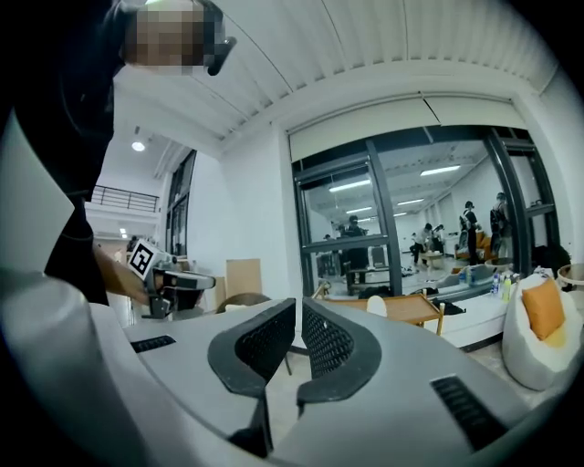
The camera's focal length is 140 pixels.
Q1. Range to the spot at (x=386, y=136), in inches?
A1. 43.9

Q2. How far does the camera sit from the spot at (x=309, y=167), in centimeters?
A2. 152.5

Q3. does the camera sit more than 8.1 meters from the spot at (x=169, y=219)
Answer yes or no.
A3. no

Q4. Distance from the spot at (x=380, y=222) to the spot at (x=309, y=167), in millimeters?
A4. 985

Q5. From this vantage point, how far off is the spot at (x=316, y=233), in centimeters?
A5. 155.0

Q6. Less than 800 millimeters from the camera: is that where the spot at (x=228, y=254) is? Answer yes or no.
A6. no

